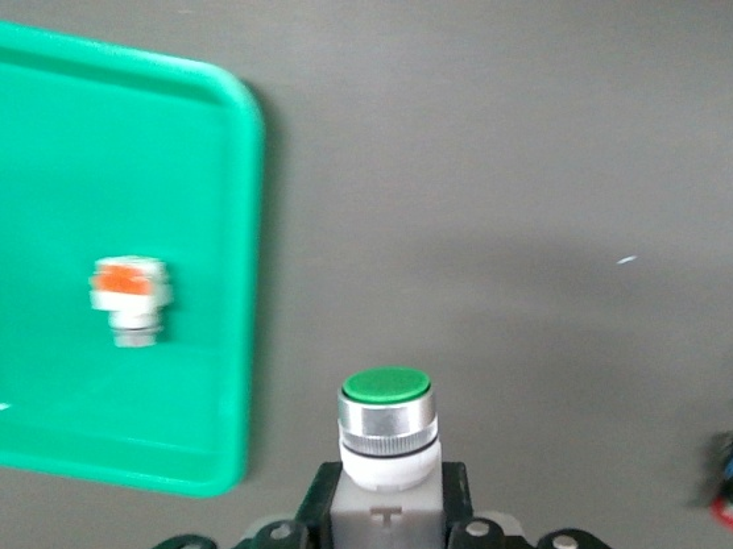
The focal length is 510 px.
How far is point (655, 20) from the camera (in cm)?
31.4
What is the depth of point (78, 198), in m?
0.363
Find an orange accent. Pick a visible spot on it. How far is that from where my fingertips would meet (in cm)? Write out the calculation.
Where the fingertips would meet: at (393, 514), depth ≈ 16.4 cm
Orange accent: at (123, 279), depth ≈ 35.5 cm
Ahead = object depth - fingertip depth = 35.5 - 16.4 = 19.1 cm
Right of the fingertips ≈ -20.1 cm
Down from the fingertips ≈ -9.2 cm
Straight-line distance = √(ahead² + right² + down²) = √(19.1² + (-20.1)² + (-9.2)²) = 29.2 cm
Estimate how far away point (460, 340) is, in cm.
39.6
